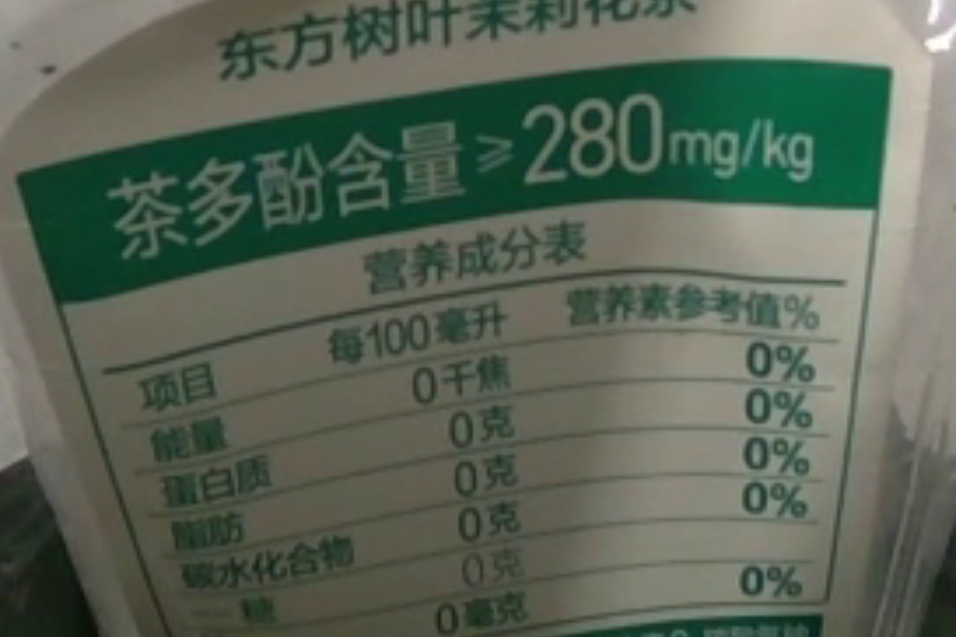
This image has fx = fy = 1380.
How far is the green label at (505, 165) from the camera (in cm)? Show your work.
Physical span ≈ 4.1 cm
Edges: (30, 222), (889, 120)
Apparent span = √((889 - 30)² + (222 - 120)²) = 865 px
Distance = focal length × physical span / apparent span = 1380 × 4.1 / 865 = 6.5 cm
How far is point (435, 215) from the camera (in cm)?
6.5
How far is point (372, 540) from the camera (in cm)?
7.5
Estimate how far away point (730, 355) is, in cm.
7.0
